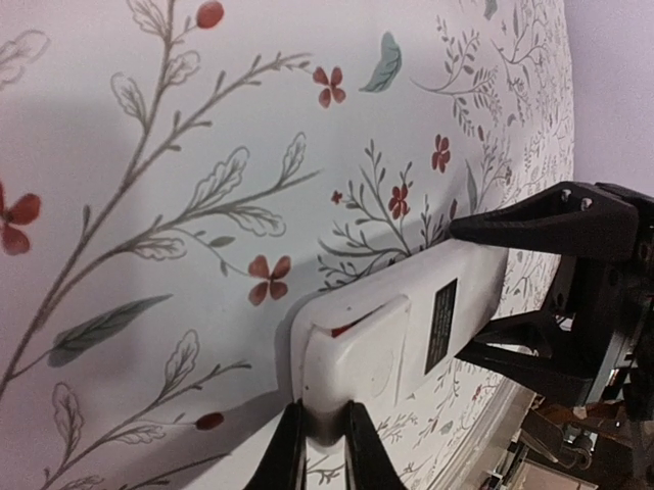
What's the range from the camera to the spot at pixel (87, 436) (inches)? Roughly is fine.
2 inches

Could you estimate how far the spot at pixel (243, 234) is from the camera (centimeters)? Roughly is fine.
8 centimeters

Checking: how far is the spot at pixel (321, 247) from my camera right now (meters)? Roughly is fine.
0.10 meters

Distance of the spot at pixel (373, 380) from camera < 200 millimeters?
yes

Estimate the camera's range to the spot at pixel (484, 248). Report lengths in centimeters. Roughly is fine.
14 centimeters

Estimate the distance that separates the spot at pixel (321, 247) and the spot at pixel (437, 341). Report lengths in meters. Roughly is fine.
0.06 meters

